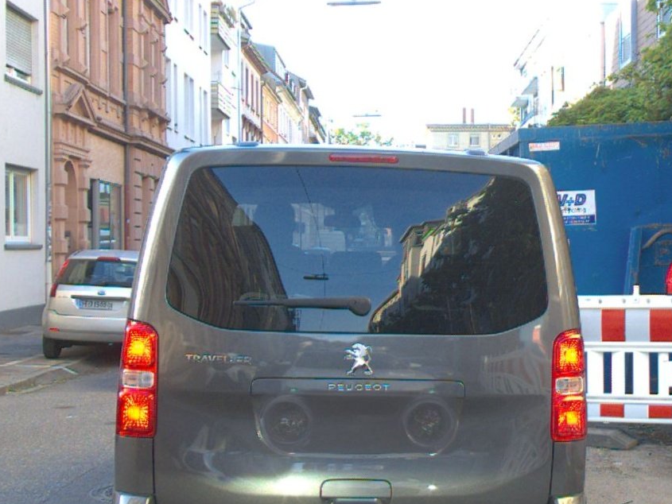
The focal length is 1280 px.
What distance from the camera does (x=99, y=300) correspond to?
17.6 metres

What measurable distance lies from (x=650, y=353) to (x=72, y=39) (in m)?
19.5

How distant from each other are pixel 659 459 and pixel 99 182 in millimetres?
22852

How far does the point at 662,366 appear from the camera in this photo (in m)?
11.5

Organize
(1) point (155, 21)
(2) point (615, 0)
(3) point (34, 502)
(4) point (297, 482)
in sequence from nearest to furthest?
(4) point (297, 482) < (3) point (34, 502) < (1) point (155, 21) < (2) point (615, 0)

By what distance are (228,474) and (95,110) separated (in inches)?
979

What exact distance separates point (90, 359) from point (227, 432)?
1395 centimetres

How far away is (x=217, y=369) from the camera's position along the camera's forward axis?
15.3 ft

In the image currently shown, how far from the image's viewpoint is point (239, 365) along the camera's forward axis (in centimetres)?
469

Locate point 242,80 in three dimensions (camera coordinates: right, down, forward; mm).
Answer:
(-4413, -7760, 61883)

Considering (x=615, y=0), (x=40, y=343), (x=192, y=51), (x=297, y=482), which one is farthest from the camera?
(x=615, y=0)

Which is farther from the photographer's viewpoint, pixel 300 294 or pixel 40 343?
pixel 40 343

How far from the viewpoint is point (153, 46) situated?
36.3 metres

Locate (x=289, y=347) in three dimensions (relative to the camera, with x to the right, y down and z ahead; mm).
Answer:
(-163, 328, 4674)

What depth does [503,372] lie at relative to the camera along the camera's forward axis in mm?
4734

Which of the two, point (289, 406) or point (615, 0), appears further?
point (615, 0)

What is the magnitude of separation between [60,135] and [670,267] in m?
17.7

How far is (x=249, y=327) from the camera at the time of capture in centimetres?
465

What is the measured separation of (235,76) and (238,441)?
183ft

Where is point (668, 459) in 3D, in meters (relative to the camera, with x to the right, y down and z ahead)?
(2.52, 1.51, 9.57)

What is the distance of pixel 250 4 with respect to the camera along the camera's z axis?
60013 millimetres

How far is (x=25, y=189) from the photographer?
25.9 meters

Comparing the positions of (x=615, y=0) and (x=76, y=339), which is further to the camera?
(x=615, y=0)
